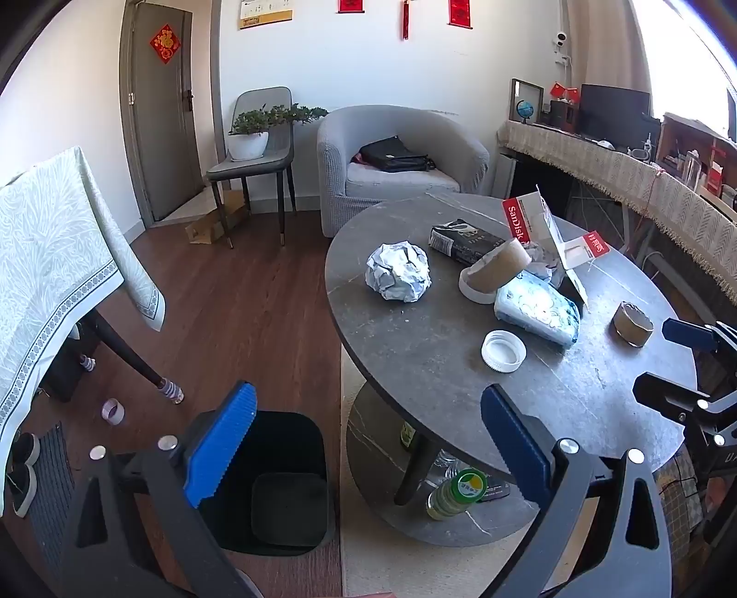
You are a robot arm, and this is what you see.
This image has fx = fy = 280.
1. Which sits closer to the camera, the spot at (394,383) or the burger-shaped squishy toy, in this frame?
I don't see any burger-shaped squishy toy in this image.
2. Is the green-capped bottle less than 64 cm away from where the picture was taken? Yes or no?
Yes
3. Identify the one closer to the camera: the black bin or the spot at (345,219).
The black bin
